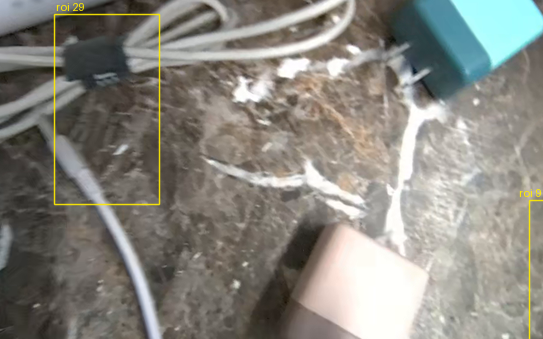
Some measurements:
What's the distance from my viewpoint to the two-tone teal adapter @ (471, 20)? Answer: 16.2 cm.
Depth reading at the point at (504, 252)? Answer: 17.6 cm.
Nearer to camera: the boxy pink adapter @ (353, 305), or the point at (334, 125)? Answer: The boxy pink adapter @ (353, 305).
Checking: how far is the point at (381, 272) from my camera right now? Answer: 14.7 cm.
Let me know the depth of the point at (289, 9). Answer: 18.8 cm.
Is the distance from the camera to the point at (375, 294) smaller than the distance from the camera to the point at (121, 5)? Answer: Yes.
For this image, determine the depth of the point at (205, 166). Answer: 17.5 cm.
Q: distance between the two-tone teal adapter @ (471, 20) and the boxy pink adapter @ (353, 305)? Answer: 11.4 cm.
